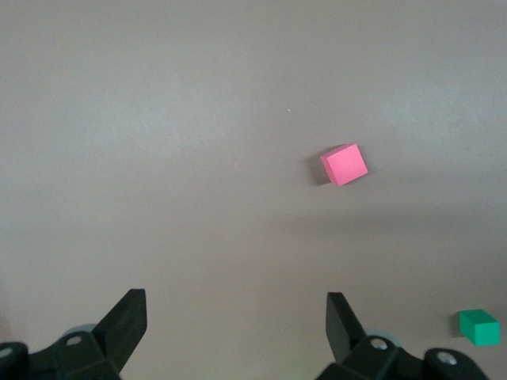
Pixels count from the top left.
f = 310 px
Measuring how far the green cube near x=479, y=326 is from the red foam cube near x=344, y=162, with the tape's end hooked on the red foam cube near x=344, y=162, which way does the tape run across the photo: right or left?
right

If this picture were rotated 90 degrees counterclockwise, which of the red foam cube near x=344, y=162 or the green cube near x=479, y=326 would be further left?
the red foam cube

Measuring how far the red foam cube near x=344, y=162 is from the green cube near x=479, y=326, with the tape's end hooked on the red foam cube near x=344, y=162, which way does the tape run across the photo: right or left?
right

